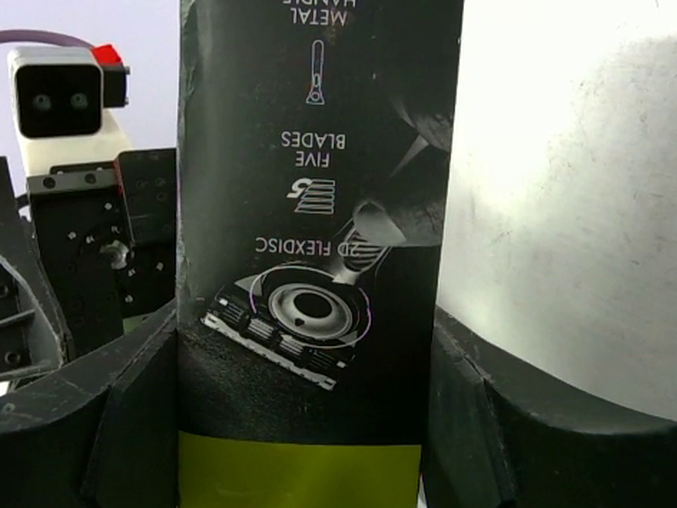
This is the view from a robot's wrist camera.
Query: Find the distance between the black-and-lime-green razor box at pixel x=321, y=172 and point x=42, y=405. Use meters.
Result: 0.061 meters.
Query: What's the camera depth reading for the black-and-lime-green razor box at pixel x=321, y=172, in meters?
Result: 0.108 meters.
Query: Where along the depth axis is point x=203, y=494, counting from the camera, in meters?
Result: 0.116 meters.
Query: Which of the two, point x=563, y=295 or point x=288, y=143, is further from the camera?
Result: Point x=563, y=295.
